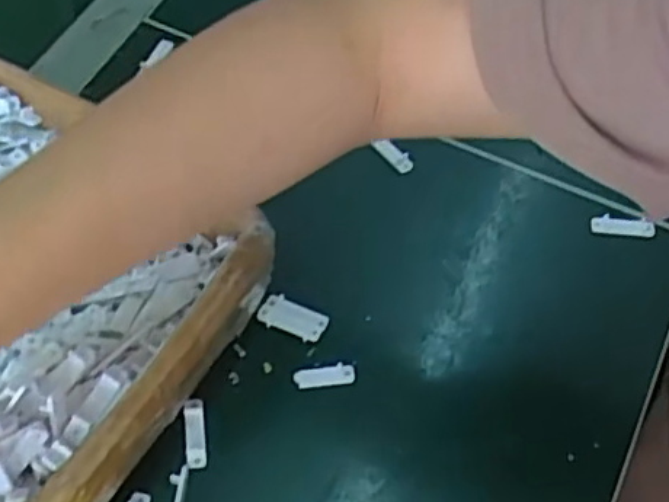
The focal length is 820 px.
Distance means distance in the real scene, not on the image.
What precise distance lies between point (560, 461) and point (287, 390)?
14.8 cm

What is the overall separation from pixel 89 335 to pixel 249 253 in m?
0.09

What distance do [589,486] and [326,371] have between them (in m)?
0.15

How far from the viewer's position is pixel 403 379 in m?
0.46

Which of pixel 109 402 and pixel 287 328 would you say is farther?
pixel 287 328

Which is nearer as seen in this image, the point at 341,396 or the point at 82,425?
the point at 82,425

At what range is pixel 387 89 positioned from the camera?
12.17 inches

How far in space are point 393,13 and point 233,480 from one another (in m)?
0.24

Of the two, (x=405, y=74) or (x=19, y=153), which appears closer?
(x=405, y=74)

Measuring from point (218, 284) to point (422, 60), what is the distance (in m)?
0.14

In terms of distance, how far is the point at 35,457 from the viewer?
0.34 m

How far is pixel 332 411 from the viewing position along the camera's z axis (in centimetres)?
43.5

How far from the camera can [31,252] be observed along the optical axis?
235 millimetres

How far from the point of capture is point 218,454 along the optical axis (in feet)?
1.36

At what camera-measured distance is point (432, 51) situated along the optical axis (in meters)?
0.30

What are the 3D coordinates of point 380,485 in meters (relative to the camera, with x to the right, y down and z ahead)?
(0.023, 0.120, 0.411)

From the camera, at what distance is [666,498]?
18.19 inches

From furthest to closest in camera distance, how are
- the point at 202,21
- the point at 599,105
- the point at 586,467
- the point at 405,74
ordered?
the point at 202,21 → the point at 586,467 → the point at 405,74 → the point at 599,105

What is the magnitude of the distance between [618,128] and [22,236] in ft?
0.64

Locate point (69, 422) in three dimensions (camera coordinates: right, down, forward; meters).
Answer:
(-0.115, 0.074, 0.343)

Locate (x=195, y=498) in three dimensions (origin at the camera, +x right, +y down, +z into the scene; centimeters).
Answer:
(-7.0, 12.5, 40.0)

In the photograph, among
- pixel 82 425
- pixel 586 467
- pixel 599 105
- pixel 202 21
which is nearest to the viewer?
pixel 599 105

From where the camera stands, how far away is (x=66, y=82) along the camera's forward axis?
592 mm
